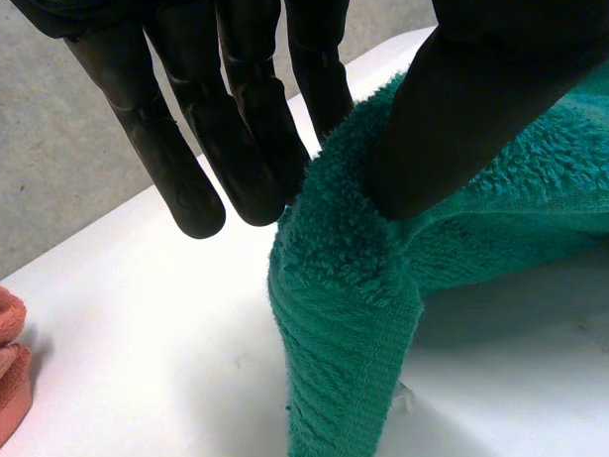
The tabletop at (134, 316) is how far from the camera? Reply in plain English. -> Somewhere near 34.2 cm.
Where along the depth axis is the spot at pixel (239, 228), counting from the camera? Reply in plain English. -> Roughly 40.0 cm.
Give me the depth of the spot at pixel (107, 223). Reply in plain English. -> Somewhere near 61.1 cm.
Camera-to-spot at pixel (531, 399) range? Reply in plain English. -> About 16.6 cm from the camera.
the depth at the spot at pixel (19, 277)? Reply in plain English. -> I'd estimate 56.7 cm.
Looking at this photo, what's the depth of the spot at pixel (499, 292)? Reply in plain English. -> It's about 21.5 cm away.
